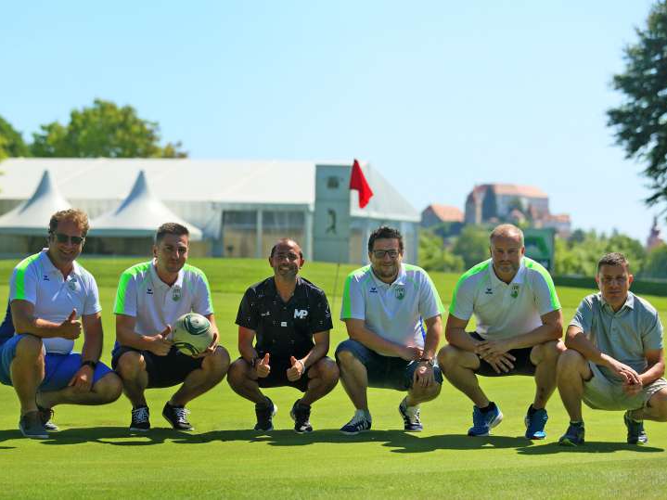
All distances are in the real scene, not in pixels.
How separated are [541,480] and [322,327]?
333 cm

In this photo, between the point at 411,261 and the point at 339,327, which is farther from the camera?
the point at 411,261

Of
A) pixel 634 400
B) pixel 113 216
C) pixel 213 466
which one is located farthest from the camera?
pixel 113 216

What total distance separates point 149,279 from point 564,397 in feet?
11.3

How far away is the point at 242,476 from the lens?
688 cm

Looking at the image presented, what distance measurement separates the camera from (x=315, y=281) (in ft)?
131

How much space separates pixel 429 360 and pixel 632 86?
46.2 meters

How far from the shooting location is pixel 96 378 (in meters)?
9.22

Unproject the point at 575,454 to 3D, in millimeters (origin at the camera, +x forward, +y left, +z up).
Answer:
(8054, -1660, -1399)

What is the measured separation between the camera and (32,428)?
343 inches

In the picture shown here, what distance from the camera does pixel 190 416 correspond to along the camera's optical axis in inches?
407

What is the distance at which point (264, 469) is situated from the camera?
7178mm

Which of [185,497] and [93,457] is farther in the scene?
[93,457]

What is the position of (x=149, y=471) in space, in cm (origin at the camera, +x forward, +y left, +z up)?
(708, 111, -134)

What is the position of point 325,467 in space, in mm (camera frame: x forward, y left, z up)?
(7277, 52, -1346)

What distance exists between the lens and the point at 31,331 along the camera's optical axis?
8.88 metres

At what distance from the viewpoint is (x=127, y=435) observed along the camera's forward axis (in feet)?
29.5

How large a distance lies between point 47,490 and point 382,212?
2440 inches

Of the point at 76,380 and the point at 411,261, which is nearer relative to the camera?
the point at 76,380

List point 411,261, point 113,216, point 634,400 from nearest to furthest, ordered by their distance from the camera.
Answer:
1. point 634,400
2. point 113,216
3. point 411,261

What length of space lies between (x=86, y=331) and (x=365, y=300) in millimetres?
2272

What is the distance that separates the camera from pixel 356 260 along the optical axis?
2653 inches

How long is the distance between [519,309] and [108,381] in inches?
132
